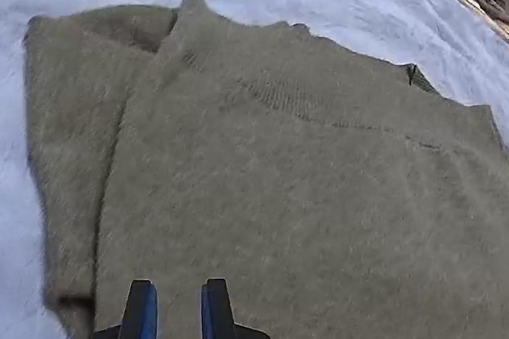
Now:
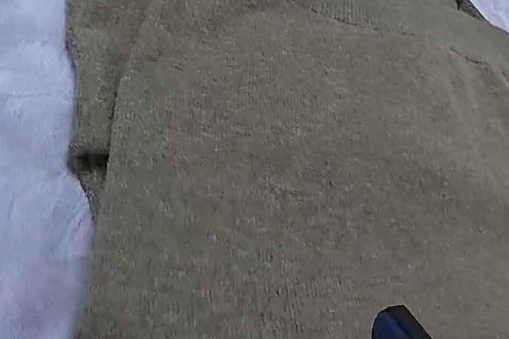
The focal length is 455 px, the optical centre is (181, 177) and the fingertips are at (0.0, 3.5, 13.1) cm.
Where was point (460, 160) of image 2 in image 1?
[415, 261]
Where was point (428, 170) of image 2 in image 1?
[386, 279]
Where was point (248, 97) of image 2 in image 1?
[220, 222]
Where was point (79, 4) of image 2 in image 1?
[43, 113]
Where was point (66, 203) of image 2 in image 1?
out of view
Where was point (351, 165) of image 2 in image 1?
[315, 285]
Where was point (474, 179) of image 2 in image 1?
[428, 277]
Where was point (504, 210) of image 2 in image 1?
[455, 300]
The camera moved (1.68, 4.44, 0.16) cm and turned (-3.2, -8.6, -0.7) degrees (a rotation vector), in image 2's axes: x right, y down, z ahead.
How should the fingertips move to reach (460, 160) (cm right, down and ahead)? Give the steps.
In image 1: (415, 261)
Lens distortion: too large to triangulate
Depth by eye ≈ 20.4 cm
Right of the camera ≈ 14.4 cm
Down from the camera ≈ -0.9 cm
From the fingertips = (right, down, depth) − fingertips = (14.4, -0.9, 20.4) − (0.0, 3.5, 13.1) = (14.4, -4.4, 7.3) cm
If I closed now, would that point be between the fingertips? no
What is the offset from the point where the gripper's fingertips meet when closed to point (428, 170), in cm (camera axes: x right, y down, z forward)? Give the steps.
In image 1: (386, 279)
Lens distortion: too large to triangulate
Depth by eye ≈ 19.5 cm
Right of the camera ≈ 11.8 cm
Down from the camera ≈ -0.3 cm
From the fingertips = (right, down, depth) − fingertips = (11.8, -0.3, 19.5) − (0.0, 3.5, 13.1) = (11.8, -3.8, 6.4) cm
If I closed now, would that point be between the fingertips? no
